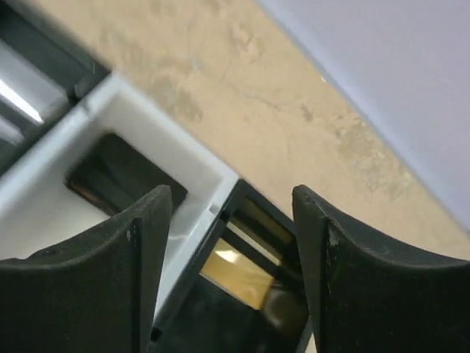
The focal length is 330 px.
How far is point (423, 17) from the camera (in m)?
0.357
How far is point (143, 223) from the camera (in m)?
0.101
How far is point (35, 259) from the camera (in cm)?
6.5
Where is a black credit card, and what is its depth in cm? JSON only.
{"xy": [114, 175], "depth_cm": 26.4}
